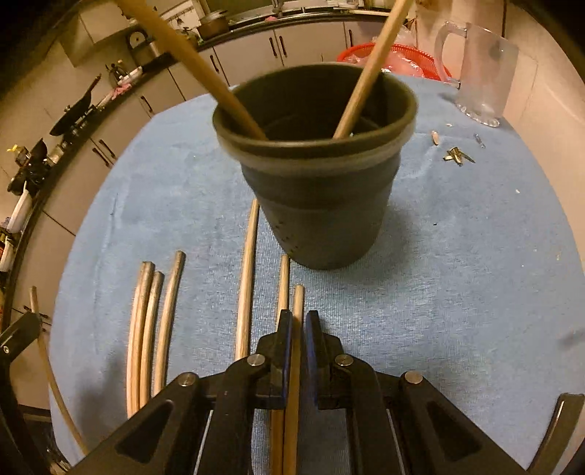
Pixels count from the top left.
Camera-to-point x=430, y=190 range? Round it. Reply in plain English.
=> Around 15 centimeters.
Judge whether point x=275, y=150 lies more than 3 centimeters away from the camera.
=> yes
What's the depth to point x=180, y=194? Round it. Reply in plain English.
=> I'd say 20 centimeters.
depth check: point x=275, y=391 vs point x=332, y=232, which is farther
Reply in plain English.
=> My answer is point x=332, y=232.
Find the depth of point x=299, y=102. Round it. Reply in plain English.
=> 10 centimeters from the camera.
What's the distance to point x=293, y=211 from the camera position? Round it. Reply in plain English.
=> 8 centimeters, roughly.
